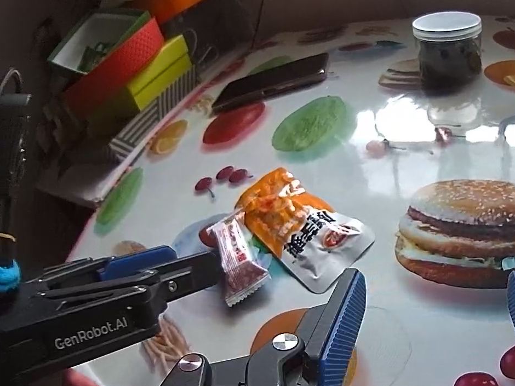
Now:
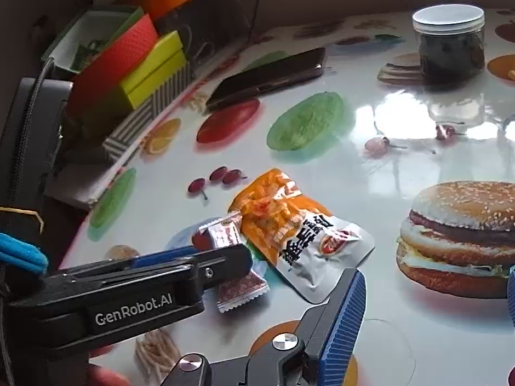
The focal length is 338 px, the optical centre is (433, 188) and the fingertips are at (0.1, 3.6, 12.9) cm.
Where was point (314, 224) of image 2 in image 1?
[318, 220]
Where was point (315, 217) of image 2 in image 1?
[319, 213]
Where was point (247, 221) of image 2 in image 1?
[253, 217]
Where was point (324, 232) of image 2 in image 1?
[326, 227]
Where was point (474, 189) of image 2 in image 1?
[469, 187]
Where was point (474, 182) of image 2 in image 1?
[469, 181]
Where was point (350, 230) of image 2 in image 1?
[351, 225]
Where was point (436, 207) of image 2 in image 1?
[433, 204]
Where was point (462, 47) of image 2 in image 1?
[459, 53]
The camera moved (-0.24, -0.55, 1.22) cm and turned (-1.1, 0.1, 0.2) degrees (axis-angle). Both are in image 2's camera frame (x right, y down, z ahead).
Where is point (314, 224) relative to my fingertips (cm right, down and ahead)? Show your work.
In image 1: (318, 220)
Lens distortion: too large to triangulate
Depth ≈ 19.9 cm
Right of the camera ≈ -7.3 cm
Down from the camera ≈ 2.3 cm
Offset = (right, down, depth) − fingertips = (-7.3, 2.3, 19.9) − (0.1, 3.6, 12.9) = (-7.4, -1.3, 7.0) cm
Between the fingers? no
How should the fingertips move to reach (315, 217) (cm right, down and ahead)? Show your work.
In image 1: (319, 213)
Lens distortion: small
Without the rotation = (319, 213) rotated by (1.1, -0.1, -0.2) degrees = (319, 207)
Disparity in y = 207 − 217 = -10 px
Pixels from centre = 207 − 188 = 19 px
Depth = (focal length × move down − pixels from centre × move ahead) ÷ disparity = (338 × (-0.55) − 19 × 1.22) ÷ (-10) = (-185.9 − 23.18) ÷ (-10) = -209.08 ÷ (-10) = 20.9 cm
Right of the camera ≈ -7.6 cm
Down from the camera ≈ 1.9 cm
Offset = (right, down, depth) − fingertips = (-7.6, 1.9, 20.9) − (0.1, 3.6, 12.9) = (-7.7, -1.7, 8.0) cm
Between the fingers? no
